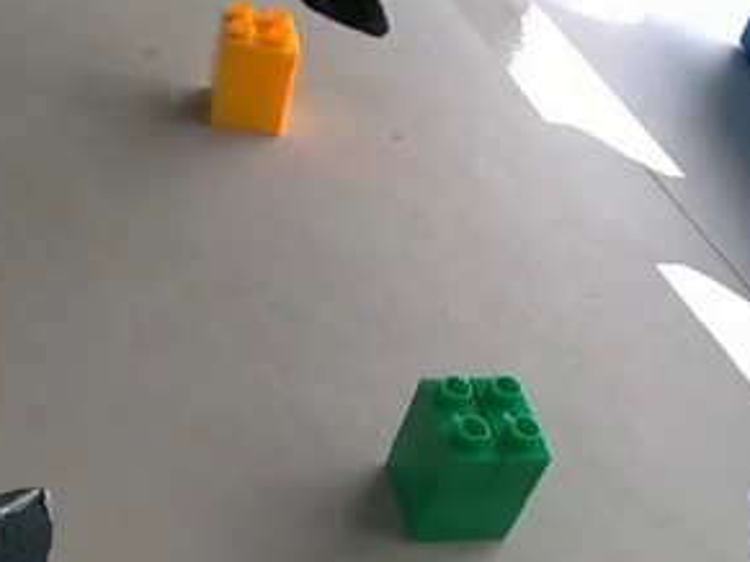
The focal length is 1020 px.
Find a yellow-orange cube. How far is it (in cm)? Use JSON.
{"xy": [259, 50], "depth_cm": 37.6}
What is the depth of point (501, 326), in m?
0.363
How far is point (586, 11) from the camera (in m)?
0.579
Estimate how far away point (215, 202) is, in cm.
37.3
